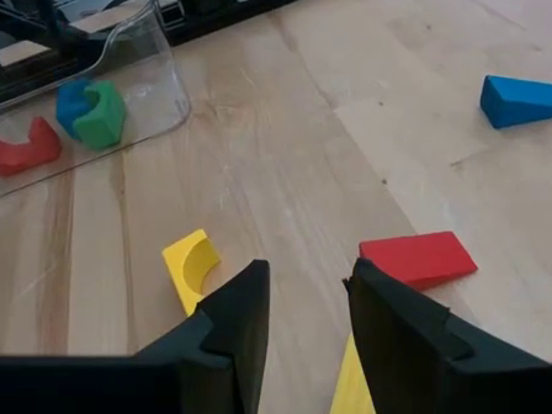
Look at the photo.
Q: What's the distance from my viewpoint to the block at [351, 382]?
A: Roughly 19.2 centimetres.
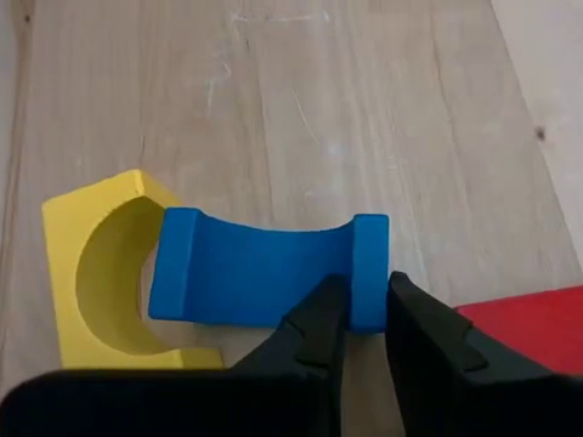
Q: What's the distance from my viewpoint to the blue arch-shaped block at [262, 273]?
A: Roughly 11.7 centimetres.
